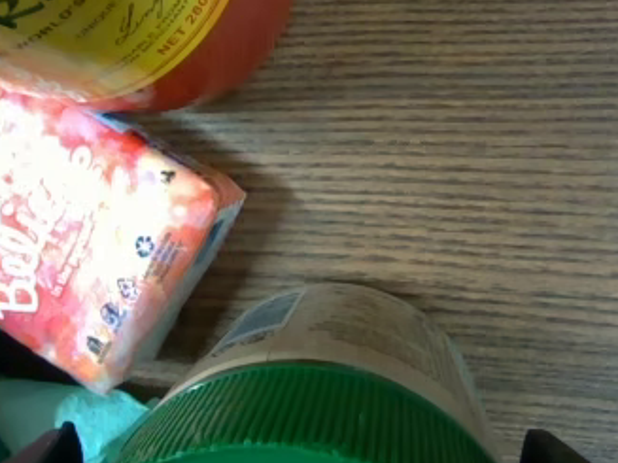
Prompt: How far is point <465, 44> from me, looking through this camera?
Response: 13.7 cm

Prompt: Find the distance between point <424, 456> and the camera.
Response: 6.7 cm

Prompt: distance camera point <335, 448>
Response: 6.3 cm

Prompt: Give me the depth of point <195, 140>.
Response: 15.1 cm

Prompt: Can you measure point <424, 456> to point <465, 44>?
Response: 9.9 cm

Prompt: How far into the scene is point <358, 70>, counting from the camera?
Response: 14.2 cm

